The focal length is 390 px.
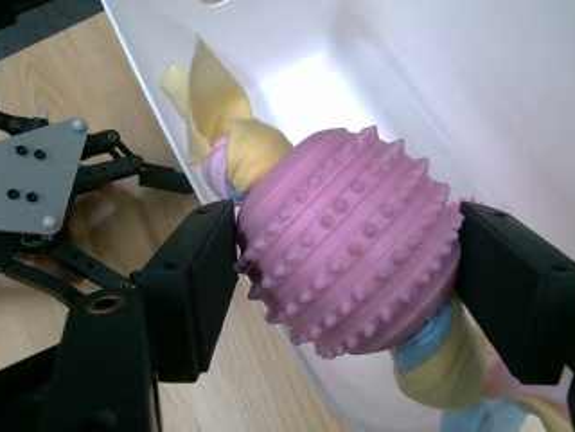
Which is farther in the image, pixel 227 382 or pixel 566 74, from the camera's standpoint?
pixel 227 382

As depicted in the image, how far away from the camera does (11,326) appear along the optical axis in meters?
0.299

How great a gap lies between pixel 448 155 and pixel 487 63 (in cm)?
7.7

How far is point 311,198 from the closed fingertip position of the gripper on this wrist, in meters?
0.034

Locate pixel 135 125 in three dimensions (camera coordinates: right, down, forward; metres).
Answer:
(-0.126, -0.076, 0.332)

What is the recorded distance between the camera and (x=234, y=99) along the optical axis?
122 millimetres

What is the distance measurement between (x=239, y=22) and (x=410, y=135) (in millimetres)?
147

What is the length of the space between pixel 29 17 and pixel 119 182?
1286 mm

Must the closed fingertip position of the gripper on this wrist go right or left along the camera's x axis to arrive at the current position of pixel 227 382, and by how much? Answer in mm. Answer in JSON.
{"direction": "left", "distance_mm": 58}

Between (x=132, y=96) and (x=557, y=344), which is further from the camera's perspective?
(x=132, y=96)

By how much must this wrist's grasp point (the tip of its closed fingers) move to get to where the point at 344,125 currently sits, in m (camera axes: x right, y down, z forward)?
(0.028, -0.080, 0.193)

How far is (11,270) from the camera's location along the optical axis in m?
0.220

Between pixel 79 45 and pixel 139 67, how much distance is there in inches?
9.50

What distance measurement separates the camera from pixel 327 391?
0.423 ft

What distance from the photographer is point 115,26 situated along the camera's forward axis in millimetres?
174

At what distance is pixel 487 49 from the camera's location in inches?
8.53

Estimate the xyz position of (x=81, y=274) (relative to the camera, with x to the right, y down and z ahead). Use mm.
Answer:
(-127, 36, 249)

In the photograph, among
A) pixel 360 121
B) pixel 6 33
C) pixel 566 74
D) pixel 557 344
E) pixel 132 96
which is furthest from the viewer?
pixel 6 33

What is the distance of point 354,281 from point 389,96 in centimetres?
26.0

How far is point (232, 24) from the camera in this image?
0.869ft

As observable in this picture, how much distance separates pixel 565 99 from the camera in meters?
0.187

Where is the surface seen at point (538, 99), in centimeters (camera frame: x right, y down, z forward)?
(13.6, -6.3, 20.2)

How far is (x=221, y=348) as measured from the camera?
27.7cm

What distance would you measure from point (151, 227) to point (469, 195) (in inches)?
9.46

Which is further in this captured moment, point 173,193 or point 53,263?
point 173,193

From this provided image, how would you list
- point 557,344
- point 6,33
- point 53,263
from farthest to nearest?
point 6,33, point 53,263, point 557,344

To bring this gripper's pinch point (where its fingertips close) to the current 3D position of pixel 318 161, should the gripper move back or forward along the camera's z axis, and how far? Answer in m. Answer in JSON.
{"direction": "back", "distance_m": 0.026}
